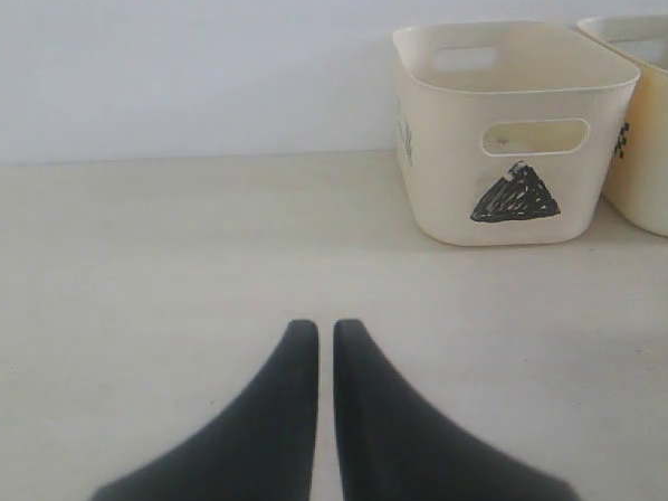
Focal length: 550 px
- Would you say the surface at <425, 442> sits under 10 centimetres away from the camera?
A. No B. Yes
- B
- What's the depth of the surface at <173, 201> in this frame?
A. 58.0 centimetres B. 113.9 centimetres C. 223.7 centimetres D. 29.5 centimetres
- A
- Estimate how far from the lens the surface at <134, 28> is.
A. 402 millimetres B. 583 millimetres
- B
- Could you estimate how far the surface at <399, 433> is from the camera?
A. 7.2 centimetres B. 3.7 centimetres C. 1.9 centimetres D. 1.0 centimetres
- A
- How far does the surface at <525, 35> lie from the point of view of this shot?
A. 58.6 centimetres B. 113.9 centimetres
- A
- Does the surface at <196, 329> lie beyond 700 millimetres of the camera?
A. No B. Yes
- A
